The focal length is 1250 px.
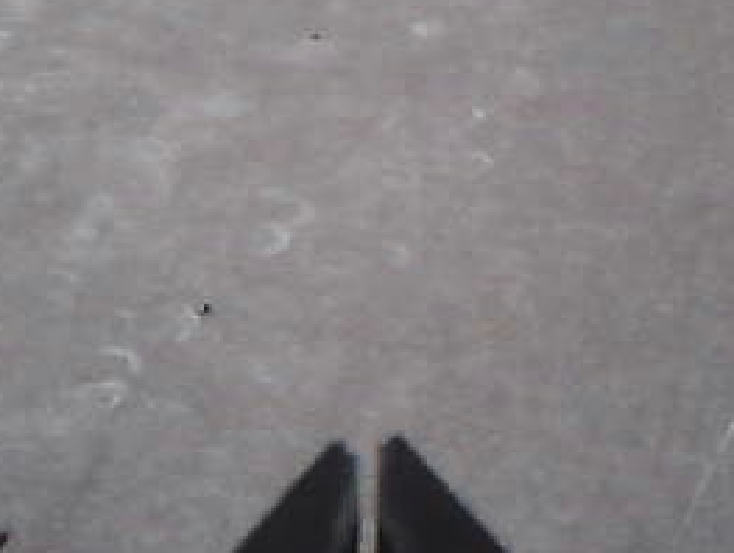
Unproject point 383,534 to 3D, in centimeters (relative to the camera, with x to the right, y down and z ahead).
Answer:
(0.1, 2.1, 10.5)

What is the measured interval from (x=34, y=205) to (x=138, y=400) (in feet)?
0.312

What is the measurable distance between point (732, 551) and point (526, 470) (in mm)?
47

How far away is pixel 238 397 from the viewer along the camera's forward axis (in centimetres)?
30.9

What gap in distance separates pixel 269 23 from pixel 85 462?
0.227 metres

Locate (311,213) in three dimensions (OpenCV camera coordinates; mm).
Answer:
(-16, -19, 371)

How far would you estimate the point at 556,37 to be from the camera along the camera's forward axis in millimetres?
457

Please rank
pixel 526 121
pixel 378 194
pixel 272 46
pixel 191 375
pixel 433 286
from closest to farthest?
pixel 191 375
pixel 433 286
pixel 378 194
pixel 526 121
pixel 272 46

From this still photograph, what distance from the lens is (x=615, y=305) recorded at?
13.21 inches

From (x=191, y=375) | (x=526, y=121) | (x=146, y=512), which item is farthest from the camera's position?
(x=526, y=121)

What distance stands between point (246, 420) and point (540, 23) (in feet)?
0.754

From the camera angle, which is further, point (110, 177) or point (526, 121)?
point (526, 121)

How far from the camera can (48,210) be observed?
1.224 feet

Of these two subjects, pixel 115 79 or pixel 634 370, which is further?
pixel 115 79

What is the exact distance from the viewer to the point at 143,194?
1.245ft

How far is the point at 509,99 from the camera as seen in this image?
424 millimetres

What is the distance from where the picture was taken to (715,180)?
383 millimetres

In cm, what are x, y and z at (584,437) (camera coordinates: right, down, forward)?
(5.1, 3.7, 29.8)

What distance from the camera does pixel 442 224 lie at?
36.6cm

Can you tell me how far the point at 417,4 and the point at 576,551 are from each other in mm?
269

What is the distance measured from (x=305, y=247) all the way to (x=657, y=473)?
0.120m

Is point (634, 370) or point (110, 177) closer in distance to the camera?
point (634, 370)

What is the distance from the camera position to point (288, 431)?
30.0cm
